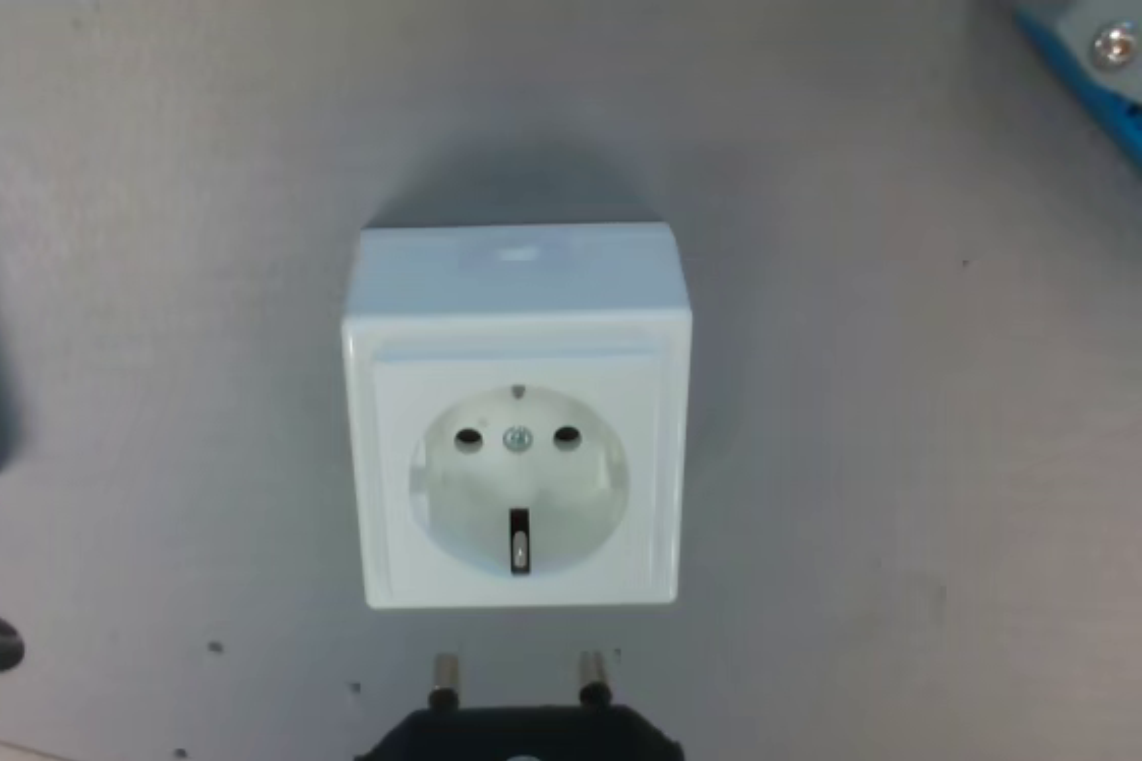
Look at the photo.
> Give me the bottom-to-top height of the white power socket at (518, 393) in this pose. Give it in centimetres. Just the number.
4.8
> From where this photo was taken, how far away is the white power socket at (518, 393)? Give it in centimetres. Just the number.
21.9
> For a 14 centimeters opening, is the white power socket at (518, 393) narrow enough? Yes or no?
yes
